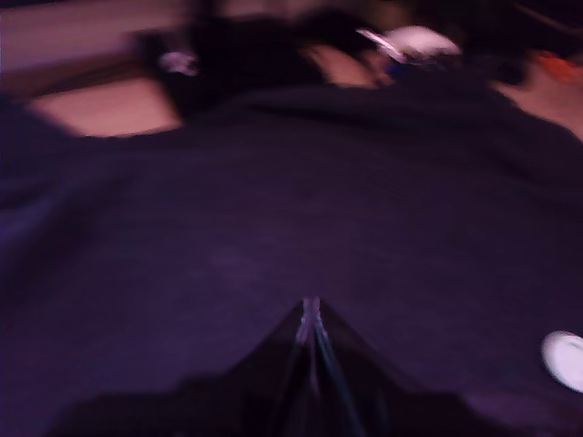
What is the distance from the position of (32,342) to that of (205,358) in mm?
106

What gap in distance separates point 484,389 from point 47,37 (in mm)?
534

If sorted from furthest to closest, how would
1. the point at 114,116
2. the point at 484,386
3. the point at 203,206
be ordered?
the point at 114,116, the point at 203,206, the point at 484,386

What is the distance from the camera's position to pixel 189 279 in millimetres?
290

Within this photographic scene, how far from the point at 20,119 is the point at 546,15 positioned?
60.2 centimetres

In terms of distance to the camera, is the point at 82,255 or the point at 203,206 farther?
the point at 203,206

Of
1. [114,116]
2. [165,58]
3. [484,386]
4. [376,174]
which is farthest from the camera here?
[165,58]

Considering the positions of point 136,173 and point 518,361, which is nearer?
point 518,361

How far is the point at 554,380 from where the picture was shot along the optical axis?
0.870 feet

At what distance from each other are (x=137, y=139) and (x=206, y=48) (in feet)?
0.548

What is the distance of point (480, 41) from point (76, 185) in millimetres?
504

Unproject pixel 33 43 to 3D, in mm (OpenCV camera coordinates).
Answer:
(-286, -197, 451)

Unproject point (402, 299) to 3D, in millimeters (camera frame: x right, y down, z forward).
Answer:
(77, 55, 293)

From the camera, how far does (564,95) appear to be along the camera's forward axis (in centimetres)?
49.2

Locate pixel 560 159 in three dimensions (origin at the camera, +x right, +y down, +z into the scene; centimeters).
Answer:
(24.7, -5.8, 38.3)

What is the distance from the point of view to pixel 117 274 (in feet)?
0.944

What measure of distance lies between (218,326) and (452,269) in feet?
0.583

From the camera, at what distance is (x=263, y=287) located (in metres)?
0.290

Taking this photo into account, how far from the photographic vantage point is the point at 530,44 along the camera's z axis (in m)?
0.540

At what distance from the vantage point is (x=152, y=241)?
307mm

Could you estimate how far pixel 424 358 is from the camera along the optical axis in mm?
268

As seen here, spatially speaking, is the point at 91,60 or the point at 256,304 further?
the point at 91,60

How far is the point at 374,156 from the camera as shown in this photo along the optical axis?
1.239 feet
